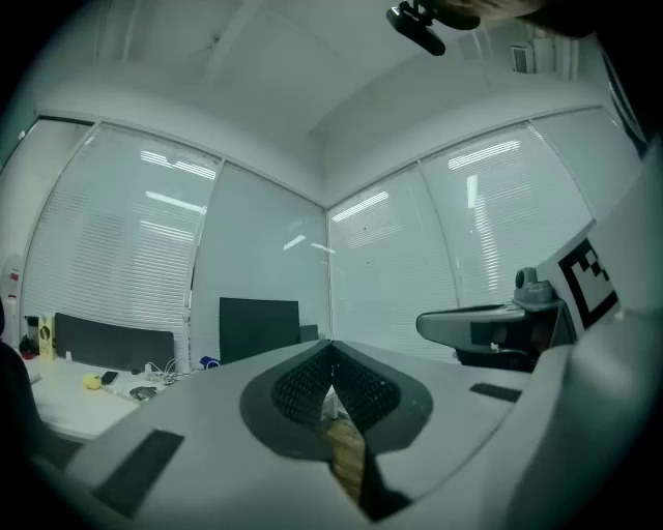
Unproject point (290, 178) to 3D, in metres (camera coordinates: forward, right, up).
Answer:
(1.576, -0.449, 0.964)

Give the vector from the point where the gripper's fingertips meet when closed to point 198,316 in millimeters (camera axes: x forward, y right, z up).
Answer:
(671, -837, -265)

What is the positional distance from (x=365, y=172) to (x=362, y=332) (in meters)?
1.721

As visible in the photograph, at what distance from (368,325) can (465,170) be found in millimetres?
1600

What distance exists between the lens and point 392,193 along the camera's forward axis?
4.555 feet

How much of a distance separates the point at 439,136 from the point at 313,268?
1.892 m

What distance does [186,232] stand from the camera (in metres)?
0.808

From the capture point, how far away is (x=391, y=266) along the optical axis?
1286mm

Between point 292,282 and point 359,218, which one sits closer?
point 292,282

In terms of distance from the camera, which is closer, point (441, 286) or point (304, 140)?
point (441, 286)

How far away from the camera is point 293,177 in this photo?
5.295ft

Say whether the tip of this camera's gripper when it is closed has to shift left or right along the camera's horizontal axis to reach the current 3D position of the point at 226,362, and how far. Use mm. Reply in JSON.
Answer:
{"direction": "left", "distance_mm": 561}

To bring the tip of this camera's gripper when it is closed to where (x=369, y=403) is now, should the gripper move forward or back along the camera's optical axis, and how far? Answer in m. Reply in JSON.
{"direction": "back", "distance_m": 0.044}

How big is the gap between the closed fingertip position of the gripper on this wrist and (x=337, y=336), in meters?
1.566

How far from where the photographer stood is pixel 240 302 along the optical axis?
830 millimetres

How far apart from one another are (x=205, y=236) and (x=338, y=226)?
1318mm

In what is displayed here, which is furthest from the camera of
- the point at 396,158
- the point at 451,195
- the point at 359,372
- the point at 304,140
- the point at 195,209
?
the point at 304,140

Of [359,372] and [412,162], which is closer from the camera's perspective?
[359,372]

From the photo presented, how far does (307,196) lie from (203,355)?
1.758 meters

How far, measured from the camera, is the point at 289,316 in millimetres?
1127

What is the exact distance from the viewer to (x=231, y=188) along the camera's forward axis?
3.585 feet

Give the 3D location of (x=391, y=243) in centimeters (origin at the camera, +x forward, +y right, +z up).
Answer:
(132.1, 52.7, 19.1)

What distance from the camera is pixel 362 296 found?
4.659ft

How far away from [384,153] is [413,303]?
1.608 metres

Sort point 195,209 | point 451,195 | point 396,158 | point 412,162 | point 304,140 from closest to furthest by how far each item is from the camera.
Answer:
point 195,209, point 451,195, point 412,162, point 396,158, point 304,140

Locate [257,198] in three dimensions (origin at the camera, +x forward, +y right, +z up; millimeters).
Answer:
(1268, -661, 605)

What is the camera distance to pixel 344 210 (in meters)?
1.758
